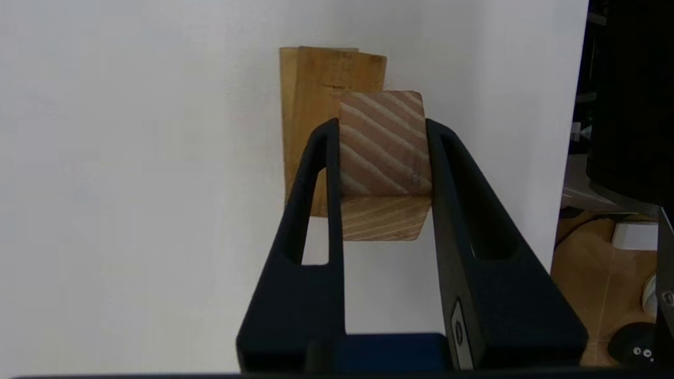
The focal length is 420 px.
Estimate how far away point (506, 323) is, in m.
0.067
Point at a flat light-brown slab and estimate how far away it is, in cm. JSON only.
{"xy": [314, 107], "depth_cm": 14.8}
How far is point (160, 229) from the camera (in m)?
0.188
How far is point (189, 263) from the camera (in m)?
0.194
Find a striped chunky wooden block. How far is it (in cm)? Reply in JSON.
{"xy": [383, 162], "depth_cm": 11.2}
